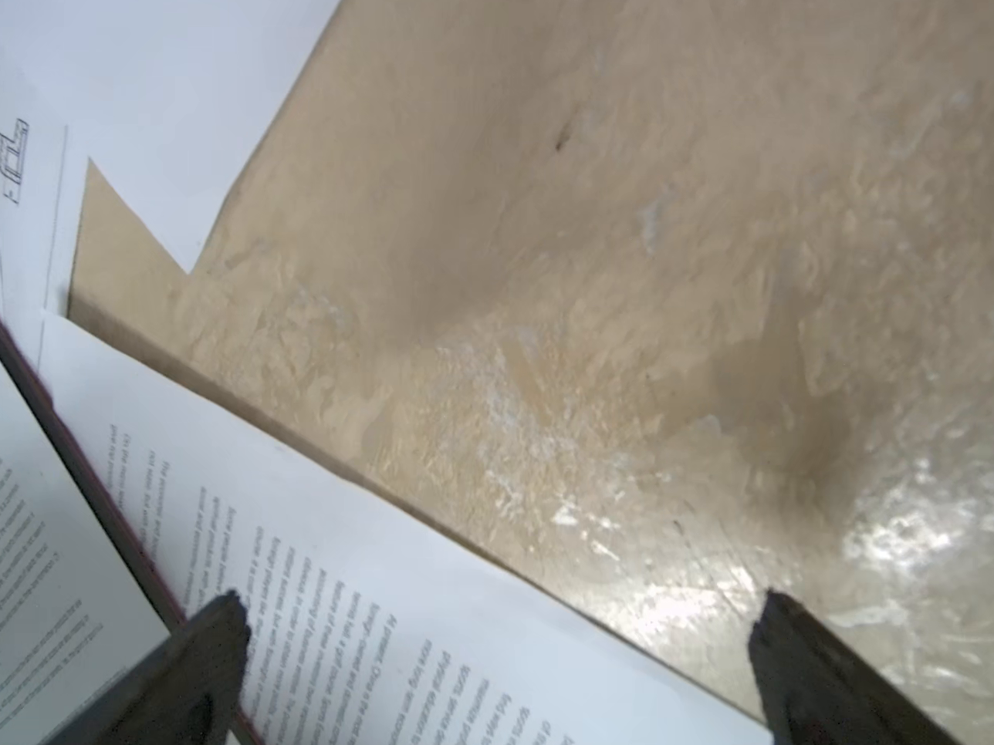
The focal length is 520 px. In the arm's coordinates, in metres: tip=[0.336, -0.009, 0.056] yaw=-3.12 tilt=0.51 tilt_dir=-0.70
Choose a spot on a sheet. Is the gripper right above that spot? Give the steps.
Sheet: at (434, 686)
Where the gripper would land: (558, 526)
Offset right in the image ~ -0.038 m
Offset up in the image ~ -0.056 m
Image right, in the arm's axes = (cos(yaw), sin(yaw)) = (cos(-3.12), sin(-3.12)) = (-1.000, -0.022)
Image up, in the arm's axes = (-sin(yaw), cos(yaw)) = (0.022, -1.000)
Move = offset right * image right + offset up * image up = -0.038 * (-1.000, -0.022) + (-0.056) * (0.022, -1.000) = (0.037, 0.057) m
New position = tip + move = (0.336, -0.009) + (0.037, 0.057) = (0.373, 0.048) m
Length of the move = sqrt(0.037**2 + 0.057**2) = 0.068 m
Lined up (within 0.02 m)? 0.068 >= 0.02, so no
